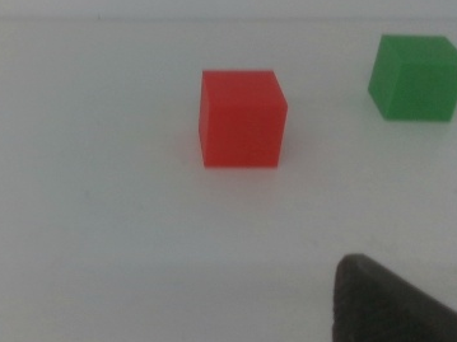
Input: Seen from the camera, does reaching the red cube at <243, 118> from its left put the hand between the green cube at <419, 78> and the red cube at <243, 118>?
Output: No
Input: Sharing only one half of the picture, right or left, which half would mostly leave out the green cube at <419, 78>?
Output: Left
